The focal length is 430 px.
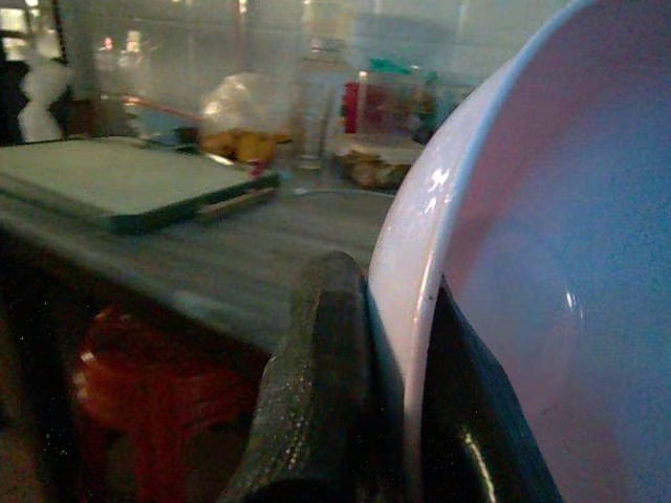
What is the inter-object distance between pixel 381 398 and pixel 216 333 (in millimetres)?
296

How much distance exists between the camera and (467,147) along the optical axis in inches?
2.40

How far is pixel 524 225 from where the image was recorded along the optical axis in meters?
0.128

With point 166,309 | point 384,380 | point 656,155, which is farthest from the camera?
point 166,309

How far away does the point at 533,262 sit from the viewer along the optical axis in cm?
13.1

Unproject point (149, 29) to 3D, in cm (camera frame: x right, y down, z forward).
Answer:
(-41.9, -48.9, 95.7)

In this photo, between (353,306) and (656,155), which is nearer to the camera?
(353,306)

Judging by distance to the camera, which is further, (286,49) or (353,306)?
(286,49)

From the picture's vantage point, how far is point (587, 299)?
0.460 feet

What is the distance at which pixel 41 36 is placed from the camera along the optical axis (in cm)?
92.8

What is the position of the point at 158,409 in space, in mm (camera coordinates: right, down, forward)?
(-270, 250, 648)

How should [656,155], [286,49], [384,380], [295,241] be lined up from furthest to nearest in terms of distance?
[286,49], [295,241], [656,155], [384,380]

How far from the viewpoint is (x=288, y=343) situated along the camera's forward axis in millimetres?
64

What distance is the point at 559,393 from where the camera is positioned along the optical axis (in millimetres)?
138

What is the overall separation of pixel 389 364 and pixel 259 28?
37.47 inches

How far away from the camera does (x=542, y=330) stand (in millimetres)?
135

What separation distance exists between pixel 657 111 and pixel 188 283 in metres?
0.361

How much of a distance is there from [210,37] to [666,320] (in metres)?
0.988

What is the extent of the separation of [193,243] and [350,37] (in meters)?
0.576

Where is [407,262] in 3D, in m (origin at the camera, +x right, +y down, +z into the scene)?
(0.011, 0.002, 0.064)

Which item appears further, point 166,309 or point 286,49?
point 286,49

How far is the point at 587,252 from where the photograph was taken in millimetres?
137

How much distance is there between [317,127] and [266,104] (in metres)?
0.101
